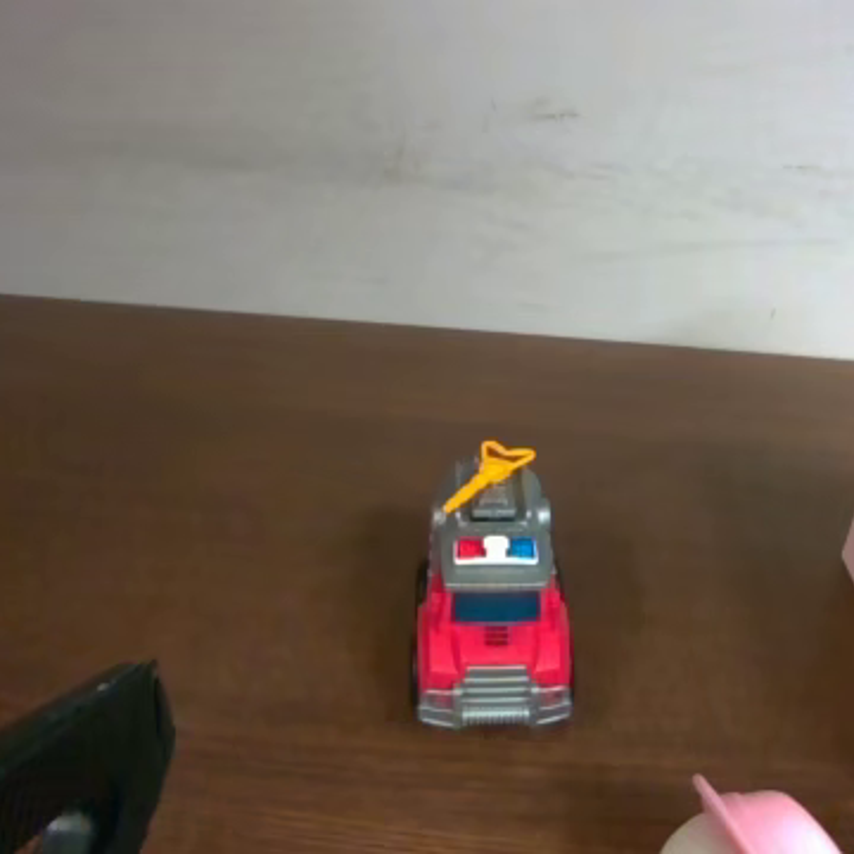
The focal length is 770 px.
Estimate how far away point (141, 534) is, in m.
0.386
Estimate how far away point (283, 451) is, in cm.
46.0
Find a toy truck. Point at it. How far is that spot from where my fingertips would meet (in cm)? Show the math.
Where the fingertips would meet: pixel (532, 701), depth ≈ 9.5 cm
Toy truck: pixel (492, 677), depth ≈ 27.8 cm
Ahead = object depth - fingertip depth = 27.8 - 9.5 = 18.3 cm
Right of the fingertips ≈ -1.6 cm
Down from the fingertips ≈ 5.6 cm
Distance = √(ahead² + right² + down²) = √(18.3² + (-1.6)² + 5.6²) = 19.2 cm
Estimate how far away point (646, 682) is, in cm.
31.9
